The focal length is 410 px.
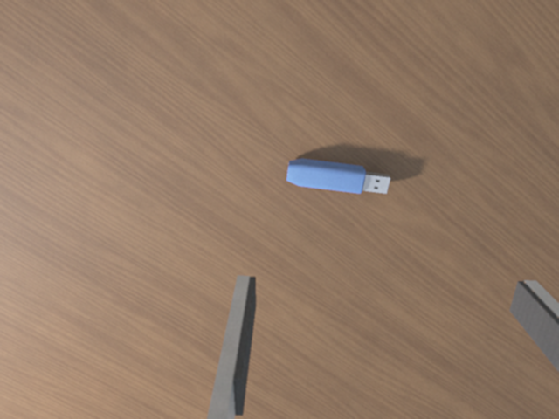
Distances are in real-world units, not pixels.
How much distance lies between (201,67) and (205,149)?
0.038m

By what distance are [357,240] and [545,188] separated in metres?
0.093

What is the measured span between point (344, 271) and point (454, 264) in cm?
5.9

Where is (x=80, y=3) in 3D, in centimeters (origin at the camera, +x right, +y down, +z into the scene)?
(-8.5, -8.8, 17.3)

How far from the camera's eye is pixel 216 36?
0.175 metres

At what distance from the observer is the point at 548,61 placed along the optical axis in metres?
0.172

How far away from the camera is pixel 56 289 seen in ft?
0.790

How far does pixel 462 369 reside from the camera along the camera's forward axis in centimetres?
24.9

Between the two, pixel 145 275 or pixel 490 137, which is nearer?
pixel 490 137

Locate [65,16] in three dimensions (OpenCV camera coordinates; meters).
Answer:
(-0.092, -0.084, 0.175)

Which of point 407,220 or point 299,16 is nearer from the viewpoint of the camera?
point 299,16

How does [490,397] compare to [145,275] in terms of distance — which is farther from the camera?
[490,397]

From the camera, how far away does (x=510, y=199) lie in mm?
200

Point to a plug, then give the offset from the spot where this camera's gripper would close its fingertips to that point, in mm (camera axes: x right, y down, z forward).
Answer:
[335,176], offset (-3, -39, 74)

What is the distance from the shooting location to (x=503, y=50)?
6.74 inches

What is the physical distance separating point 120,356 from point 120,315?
3.4cm

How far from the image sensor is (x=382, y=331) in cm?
24.0

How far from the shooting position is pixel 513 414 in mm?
263
